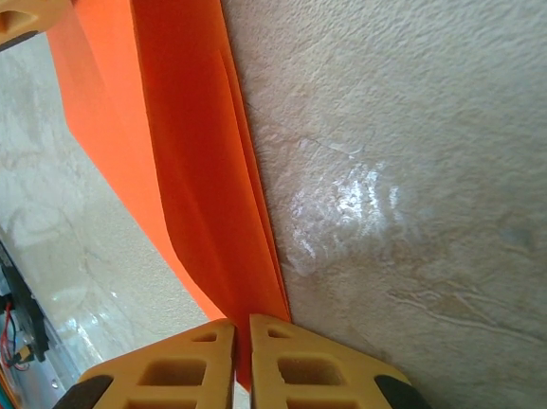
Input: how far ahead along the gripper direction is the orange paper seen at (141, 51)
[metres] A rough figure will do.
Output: 0.01 metres along the approach axis.
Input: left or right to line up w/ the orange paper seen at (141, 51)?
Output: Left, I think.
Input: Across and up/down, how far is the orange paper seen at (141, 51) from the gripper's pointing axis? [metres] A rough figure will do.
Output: It's 0.02 metres to the left and 0.07 metres up in the gripper's frame.
